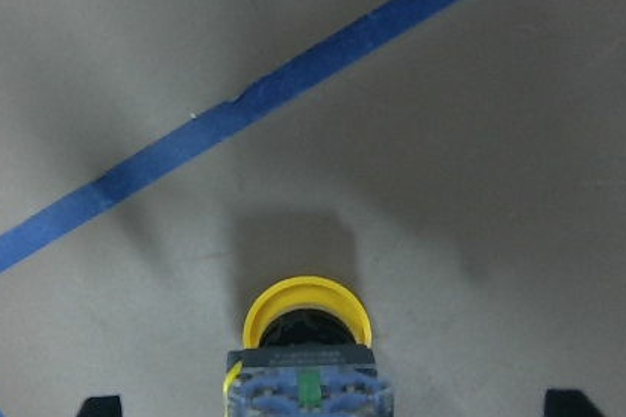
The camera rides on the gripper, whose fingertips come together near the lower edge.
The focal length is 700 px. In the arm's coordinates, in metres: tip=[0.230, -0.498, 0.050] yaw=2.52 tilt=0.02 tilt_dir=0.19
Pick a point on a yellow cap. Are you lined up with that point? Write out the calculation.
Yellow cap: at (302, 291)
Spot straight below the gripper: (328, 409)
Gap right in the image ~ -0.005 m
Gap up in the image ~ 0.011 m
Image right, in the arm's axes = (cos(yaw), sin(yaw)) = (cos(2.52), sin(2.52)) = (-0.813, 0.582)
Image up, in the arm's axes = (-sin(yaw), cos(yaw)) = (-0.582, -0.813)
Move = gap right * image right + gap up * image up = -0.005 * (-0.813, 0.582) + 0.011 * (-0.582, -0.813) = (-0.002, -0.012) m
Target = tip + move = (0.230, -0.498) + (-0.002, -0.012) = (0.228, -0.510) m
Distance to move = sqrt((-0.002)**2 + (-0.012)**2) = 0.012 m
Lined up (within 0.02 m)? 0.012 < 0.02, so yes
